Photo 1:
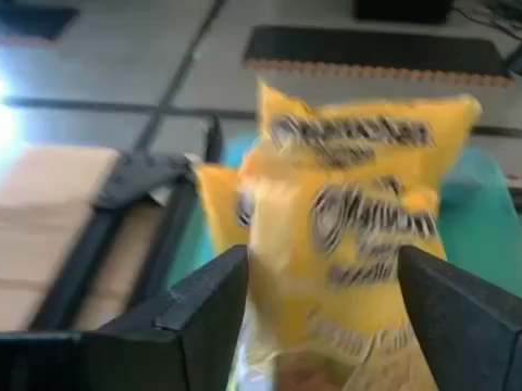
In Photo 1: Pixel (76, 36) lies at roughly 7.9 ft from the camera.
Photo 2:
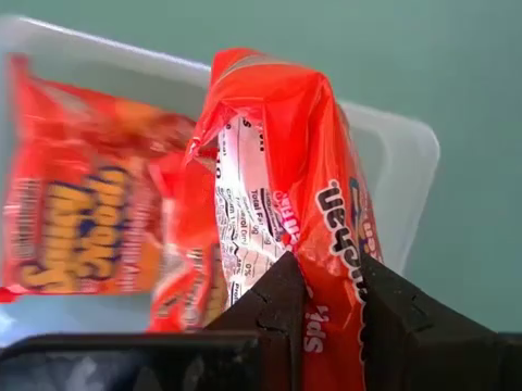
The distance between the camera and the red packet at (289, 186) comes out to 0.3 ft.
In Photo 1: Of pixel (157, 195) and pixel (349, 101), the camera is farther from pixel (349, 101).
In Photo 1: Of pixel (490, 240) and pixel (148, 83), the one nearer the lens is pixel (490, 240).
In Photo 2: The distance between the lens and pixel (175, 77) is 0.8 ft.
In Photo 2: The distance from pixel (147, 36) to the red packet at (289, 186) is 0.7 ft.
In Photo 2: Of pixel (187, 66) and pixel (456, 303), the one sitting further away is pixel (456, 303).
